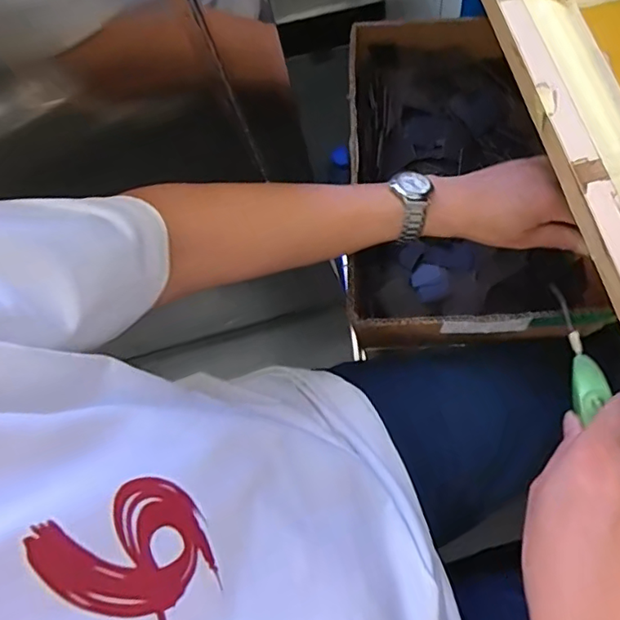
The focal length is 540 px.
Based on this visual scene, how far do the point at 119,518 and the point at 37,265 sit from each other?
130 mm

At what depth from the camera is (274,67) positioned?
1.589 feet

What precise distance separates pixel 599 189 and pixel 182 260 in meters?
0.292

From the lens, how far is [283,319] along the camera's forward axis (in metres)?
1.155

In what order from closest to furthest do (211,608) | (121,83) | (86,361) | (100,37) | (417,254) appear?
(211,608) < (86,361) < (100,37) < (121,83) < (417,254)

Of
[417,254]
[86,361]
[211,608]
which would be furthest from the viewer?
[417,254]

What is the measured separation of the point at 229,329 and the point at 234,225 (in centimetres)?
71.3

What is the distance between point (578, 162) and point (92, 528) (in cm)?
32.7

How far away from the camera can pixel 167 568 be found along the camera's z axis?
26.1 cm

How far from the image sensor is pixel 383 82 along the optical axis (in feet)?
2.053

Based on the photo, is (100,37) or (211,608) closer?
(211,608)

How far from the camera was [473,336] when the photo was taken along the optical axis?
1.800 feet

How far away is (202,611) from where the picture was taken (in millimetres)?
270

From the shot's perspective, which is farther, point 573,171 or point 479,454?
point 479,454

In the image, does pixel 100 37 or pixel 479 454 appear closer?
pixel 100 37

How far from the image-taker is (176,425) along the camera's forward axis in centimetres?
30.9

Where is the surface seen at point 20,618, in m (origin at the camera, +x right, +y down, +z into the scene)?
(-0.089, 0.094, 0.213)

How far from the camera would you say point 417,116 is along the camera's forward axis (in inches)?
24.97

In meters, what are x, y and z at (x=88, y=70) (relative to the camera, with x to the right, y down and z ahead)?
(-0.182, -0.206, 0.464)

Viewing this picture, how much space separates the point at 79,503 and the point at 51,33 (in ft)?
1.289

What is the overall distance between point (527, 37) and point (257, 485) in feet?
1.166

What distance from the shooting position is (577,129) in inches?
13.21

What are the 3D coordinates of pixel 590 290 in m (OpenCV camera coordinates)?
(0.306, -0.023, 0.554)
